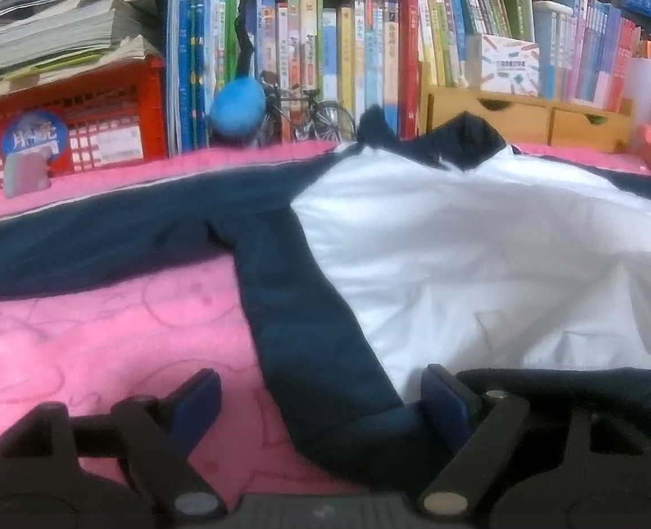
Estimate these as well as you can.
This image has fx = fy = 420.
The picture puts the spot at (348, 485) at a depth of 11.8 centimetres.
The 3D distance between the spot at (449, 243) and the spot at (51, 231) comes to 29.9 centimetres.
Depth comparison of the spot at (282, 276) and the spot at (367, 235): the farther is the spot at (367, 235).
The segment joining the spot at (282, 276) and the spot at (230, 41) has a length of 41.1 centimetres.
